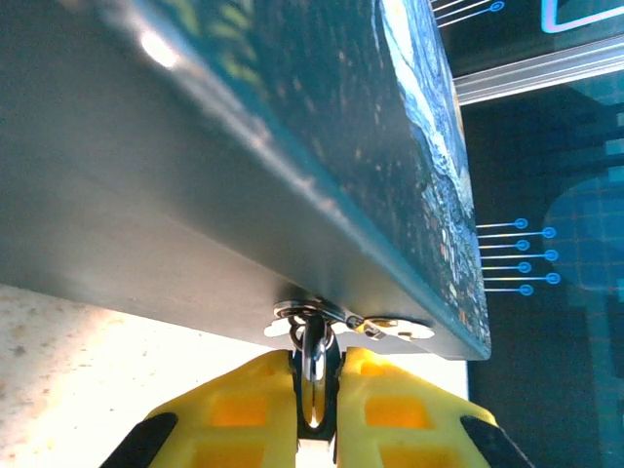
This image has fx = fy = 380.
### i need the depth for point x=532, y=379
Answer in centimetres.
Approx. 59 centimetres.

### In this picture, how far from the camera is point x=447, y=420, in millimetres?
Approx. 61 millimetres.

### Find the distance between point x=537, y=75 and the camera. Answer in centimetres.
Approx. 63 centimetres.

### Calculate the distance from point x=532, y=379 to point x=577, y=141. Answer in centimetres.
Approx. 39 centimetres.

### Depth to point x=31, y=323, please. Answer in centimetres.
Approx. 9 centimetres.

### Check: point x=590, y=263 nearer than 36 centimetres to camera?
No.

